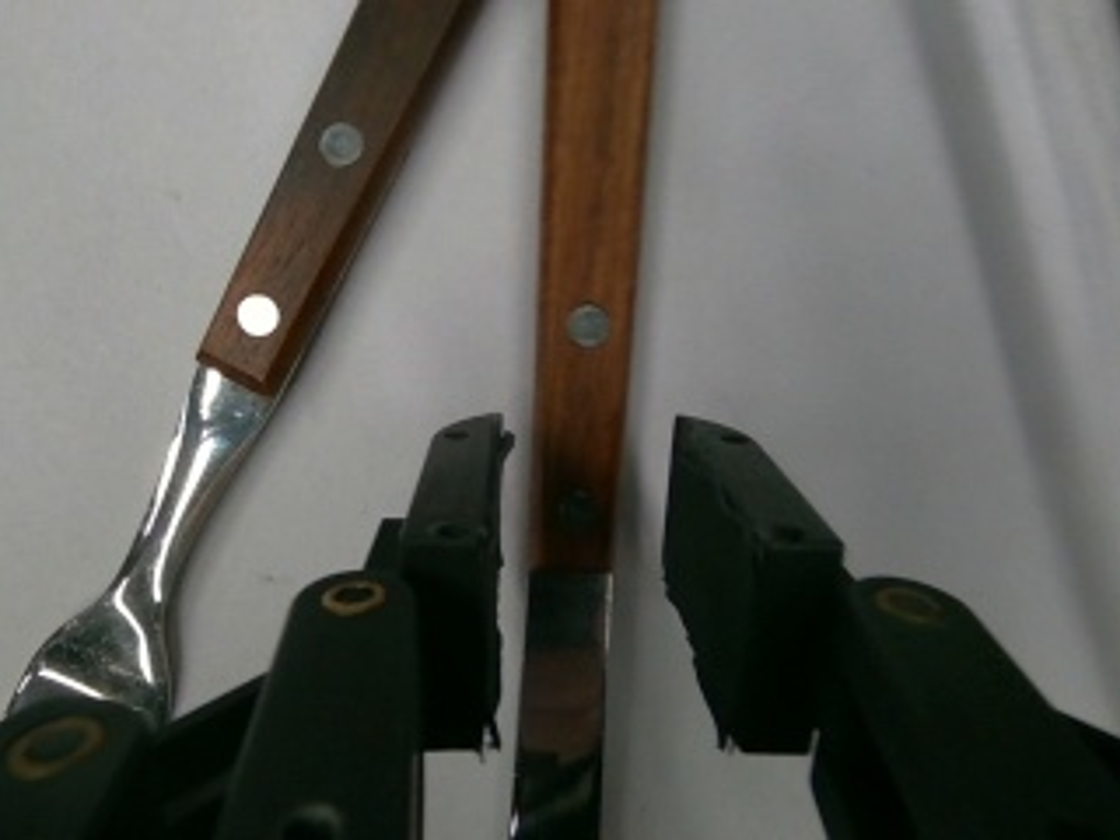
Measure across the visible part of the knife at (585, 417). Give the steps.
True span ≈ 1.3 cm
Edges: (534, 415), (621, 420)
Span in pixels = sqrt((621 - 534)^2 + (420 - 415)^2) = 87 px
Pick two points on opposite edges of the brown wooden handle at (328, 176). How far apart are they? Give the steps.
True span ≈ 1.4 cm
Edges: (288, 157), (379, 201)
Span in pixels = sqrt((379 - 288)^2 + (201 - 157)^2) = 101 px
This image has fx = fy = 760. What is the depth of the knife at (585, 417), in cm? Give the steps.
Distance from the camera = focal length * true span / span in pixels = 760 * 1.3 / 87 = 11.4 cm
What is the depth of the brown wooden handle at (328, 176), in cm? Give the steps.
Distance from the camera = focal length * true span / span in pixels = 760 * 1.4 / 101 = 10.5 cm
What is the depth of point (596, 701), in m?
0.114
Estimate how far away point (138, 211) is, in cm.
11.5
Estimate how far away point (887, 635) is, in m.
0.063
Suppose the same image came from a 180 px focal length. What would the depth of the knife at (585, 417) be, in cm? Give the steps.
Distance from the camera = focal length * true span / span in pixels = 180 * 1.3 / 87 = 2.7 cm
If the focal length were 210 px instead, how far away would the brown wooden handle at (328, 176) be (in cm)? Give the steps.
Distance from the camera = focal length * true span / span in pixels = 210 * 1.4 / 101 = 2.9 cm
